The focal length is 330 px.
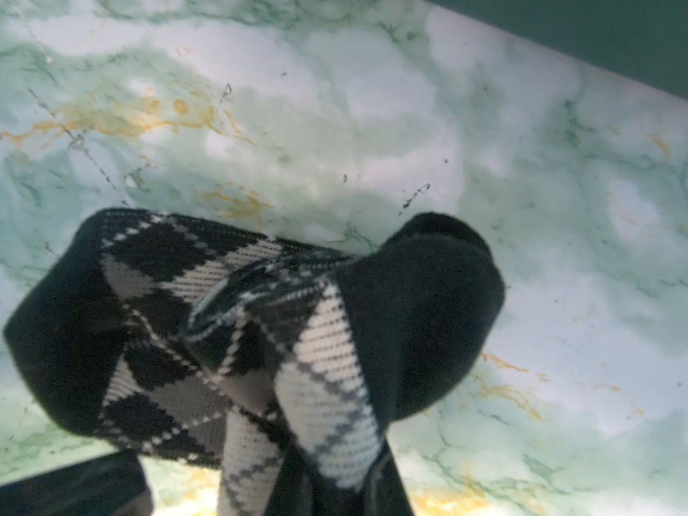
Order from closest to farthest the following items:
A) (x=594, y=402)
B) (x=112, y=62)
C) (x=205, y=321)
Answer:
(x=205, y=321) → (x=112, y=62) → (x=594, y=402)

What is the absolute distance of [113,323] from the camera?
0.097 meters

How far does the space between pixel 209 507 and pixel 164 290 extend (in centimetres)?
8.3

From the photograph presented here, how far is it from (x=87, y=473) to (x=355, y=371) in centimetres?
5.7

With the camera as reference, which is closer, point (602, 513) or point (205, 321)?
point (205, 321)

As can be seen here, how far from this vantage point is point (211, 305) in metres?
0.082

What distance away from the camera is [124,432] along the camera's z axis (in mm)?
104

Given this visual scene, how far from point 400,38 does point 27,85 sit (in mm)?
130

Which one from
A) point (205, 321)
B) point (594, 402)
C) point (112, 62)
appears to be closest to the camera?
point (205, 321)

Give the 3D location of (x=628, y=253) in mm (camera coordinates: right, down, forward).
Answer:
(103, -2, 123)

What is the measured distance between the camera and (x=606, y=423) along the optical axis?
12.8 centimetres

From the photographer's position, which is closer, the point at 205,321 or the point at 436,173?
the point at 205,321

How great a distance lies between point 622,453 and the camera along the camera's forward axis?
130 millimetres

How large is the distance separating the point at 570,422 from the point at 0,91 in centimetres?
23.2

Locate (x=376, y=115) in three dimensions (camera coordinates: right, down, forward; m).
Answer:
(0.011, -0.047, 0.113)

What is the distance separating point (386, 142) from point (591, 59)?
0.248ft

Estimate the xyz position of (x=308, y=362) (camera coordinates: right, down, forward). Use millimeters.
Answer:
(-7, 20, 67)

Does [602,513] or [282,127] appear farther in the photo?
[602,513]

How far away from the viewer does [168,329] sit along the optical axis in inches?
3.81

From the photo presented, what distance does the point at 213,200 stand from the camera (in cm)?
11.2

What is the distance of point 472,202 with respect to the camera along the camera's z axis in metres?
0.118

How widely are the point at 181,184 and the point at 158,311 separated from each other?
42mm

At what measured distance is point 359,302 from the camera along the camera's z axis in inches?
2.54
